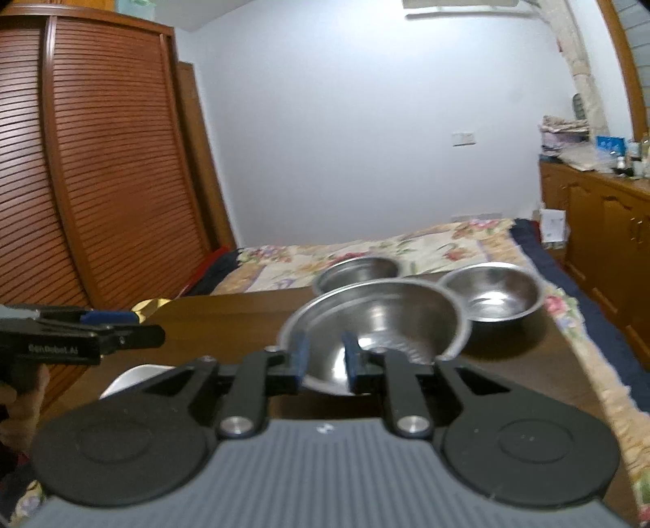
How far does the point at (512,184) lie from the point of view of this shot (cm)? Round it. roughly 186 cm
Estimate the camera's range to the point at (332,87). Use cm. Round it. roughly 191 cm
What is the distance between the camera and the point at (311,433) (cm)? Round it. roughly 6 cm
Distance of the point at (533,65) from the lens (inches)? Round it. roughly 56 in
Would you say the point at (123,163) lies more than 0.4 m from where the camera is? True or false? true
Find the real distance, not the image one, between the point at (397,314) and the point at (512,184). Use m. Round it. roughly 2.13 m
